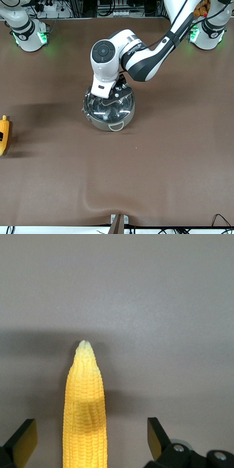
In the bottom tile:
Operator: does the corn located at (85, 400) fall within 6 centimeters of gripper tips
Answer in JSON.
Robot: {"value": true}
